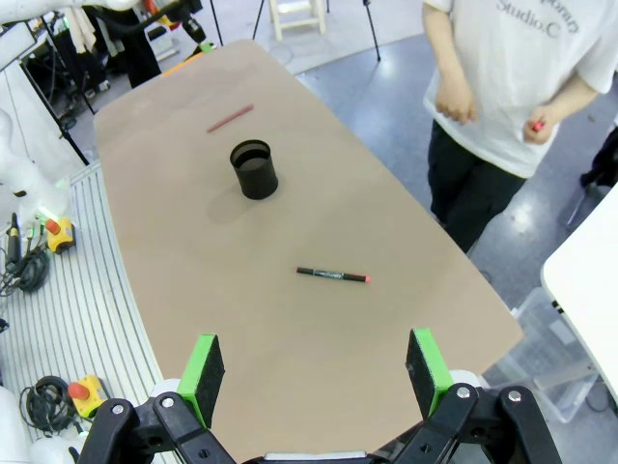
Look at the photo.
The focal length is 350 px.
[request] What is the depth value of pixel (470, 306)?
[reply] Approx. 0.582 m.
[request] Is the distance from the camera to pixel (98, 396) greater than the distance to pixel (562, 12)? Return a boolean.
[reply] True
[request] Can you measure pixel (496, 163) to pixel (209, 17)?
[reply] Approx. 3.444 m.
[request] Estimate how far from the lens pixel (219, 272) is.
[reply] Approx. 0.658 m.
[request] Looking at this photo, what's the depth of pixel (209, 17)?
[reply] Approx. 3.049 m.
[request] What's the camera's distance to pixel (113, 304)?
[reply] Approx. 0.793 m.
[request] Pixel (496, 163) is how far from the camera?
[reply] Approx. 0.820 m.
